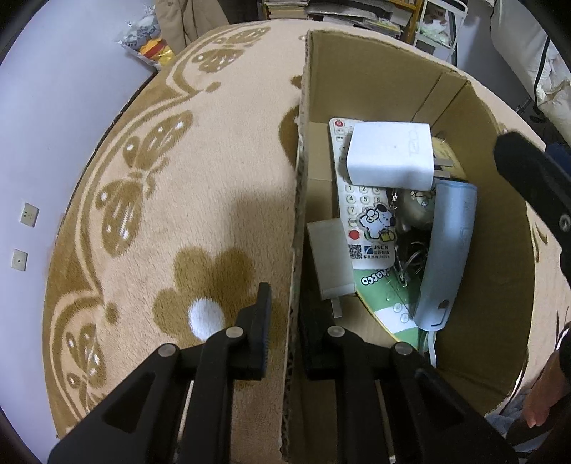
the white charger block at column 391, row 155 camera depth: 12.9 centimeters
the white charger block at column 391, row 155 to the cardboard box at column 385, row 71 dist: 7.8 centimeters
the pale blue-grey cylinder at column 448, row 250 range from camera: 11.2 centimeters
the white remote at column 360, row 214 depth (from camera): 15.4 centimeters
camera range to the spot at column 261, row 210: 18.6 centimeters
